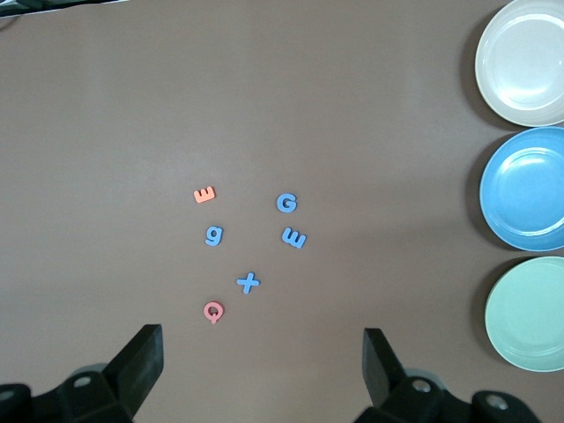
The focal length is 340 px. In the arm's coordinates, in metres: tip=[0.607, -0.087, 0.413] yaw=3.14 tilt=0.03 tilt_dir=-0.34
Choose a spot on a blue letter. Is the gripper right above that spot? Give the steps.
Blue letter: pixel (214, 233)
Going straight down, the gripper lands at: (286, 233)
Error right in the image ≈ -0.124 m
Error up in the image ≈ 0.002 m
Image right, in the arm's axes = (cos(yaw), sin(yaw)) = (cos(3.14), sin(3.14)) = (-1.000, 0.002)
Image up, in the arm's axes = (-sin(yaw), cos(yaw)) = (-0.002, -1.000)
Move = error right × image right + error up × image up = -0.124 × (-1.000, 0.002) + 0.002 × (-0.002, -1.000) = (0.124, -0.002) m
Target = tip + move = (0.607, -0.087) + (0.124, -0.002) = (0.731, -0.089) m
Length of the move = √(0.124² + (-0.002)²) = 0.124 m
Lined up (within 0.02 m)? 0.124 ≥ 0.02, so no
